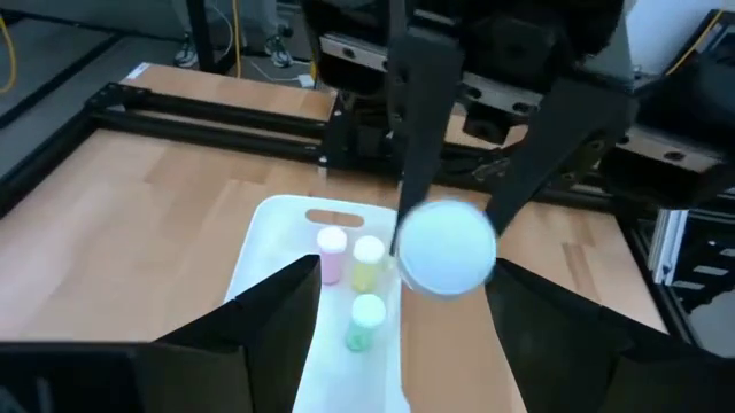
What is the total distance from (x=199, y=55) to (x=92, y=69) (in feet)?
2.320

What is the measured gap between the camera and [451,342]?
361 millimetres

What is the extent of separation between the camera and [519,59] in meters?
0.141

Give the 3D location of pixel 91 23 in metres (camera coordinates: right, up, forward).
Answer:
(-1.955, 1.311, 2.573)

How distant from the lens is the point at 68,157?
0.462 metres

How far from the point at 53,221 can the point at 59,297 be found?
103mm

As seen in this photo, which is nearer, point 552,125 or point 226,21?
point 552,125

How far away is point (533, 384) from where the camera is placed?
0.080 meters

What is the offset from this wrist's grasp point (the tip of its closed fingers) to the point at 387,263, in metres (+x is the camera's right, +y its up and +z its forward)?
(0.006, -0.032, 0.252)

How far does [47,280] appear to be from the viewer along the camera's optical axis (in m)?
0.351

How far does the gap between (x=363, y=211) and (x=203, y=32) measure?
204.3 centimetres

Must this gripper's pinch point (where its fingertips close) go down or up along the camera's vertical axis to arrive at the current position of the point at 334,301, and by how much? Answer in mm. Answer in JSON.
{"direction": "down", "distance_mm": 72}

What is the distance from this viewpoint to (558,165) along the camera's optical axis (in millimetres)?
140

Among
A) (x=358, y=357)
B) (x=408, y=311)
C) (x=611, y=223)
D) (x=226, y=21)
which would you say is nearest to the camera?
(x=358, y=357)

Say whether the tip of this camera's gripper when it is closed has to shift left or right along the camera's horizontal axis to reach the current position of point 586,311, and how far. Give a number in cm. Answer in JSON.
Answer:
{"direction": "right", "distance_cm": 3.0}

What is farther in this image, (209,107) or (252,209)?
(209,107)

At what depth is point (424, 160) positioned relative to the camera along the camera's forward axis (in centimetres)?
15.4

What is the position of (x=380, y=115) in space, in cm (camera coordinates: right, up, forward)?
(1.2, 11.4, 44.3)

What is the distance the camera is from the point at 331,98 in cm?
62.0

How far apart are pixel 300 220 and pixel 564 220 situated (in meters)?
0.358

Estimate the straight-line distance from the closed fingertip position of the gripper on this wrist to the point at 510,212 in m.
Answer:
0.060

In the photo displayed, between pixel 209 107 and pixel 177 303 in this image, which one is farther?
pixel 209 107

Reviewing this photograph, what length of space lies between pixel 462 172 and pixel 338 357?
0.293 m

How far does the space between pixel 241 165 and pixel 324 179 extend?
111mm

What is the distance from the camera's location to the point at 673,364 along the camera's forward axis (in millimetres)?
47

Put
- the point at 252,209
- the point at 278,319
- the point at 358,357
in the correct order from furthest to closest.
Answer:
the point at 252,209 → the point at 358,357 → the point at 278,319

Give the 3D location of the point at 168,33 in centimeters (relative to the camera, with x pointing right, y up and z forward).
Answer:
(-139.4, 122.0, 253.6)
